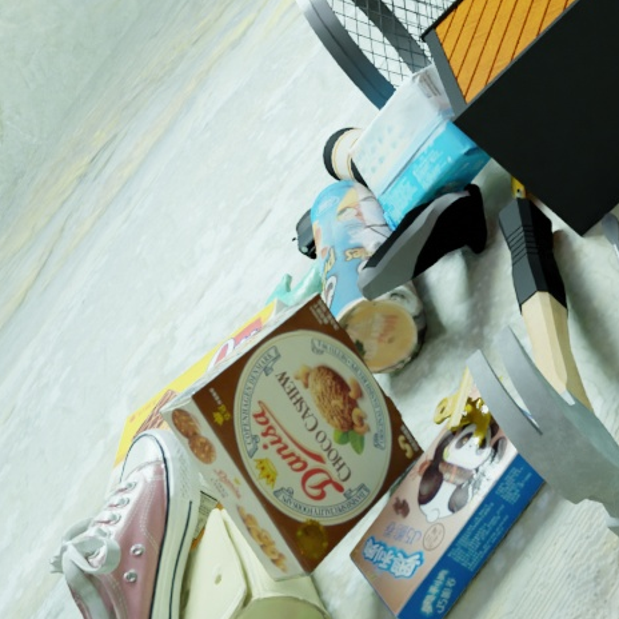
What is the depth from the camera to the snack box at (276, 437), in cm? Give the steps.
Edges: (236, 353), (358, 523)
Real size parallel to the image plane ~ 14.5 cm
Size in pixels = sqrt((358 - 236)**2 + (523 - 353)**2) = 209 px
Focal length ~ 1220 px
Depth = focal length * real size / size in pixels = 1220 * 14.5 / 209 = 84.6 cm
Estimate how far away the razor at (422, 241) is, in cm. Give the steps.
Edges: (359, 273), (485, 216)
Real size parallel to the image plane ~ 11.0 cm
Size in pixels = sqrt((485 - 359)**2 + (273 - 216)**2) = 138 px
Depth = focal length * real size / size in pixels = 1220 * 11.0 / 138 = 97.2 cm
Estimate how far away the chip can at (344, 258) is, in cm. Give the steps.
Edges: (323, 189), (400, 369)
Real size parallel to the image plane ~ 17.0 cm
Size in pixels = sqrt((400 - 323)**2 + (369 - 189)**2) = 196 px
Depth = focal length * real size / size in pixels = 1220 * 17.0 / 196 = 105.8 cm
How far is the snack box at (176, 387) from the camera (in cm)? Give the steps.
Edges: (276, 298), (115, 464)
Real size parallel to the image plane ~ 21.2 cm
Size in pixels = sqrt((276 - 115)**2 + (464 - 298)**2) = 231 px
Depth = focal length * real size / size in pixels = 1220 * 21.2 / 231 = 112.0 cm
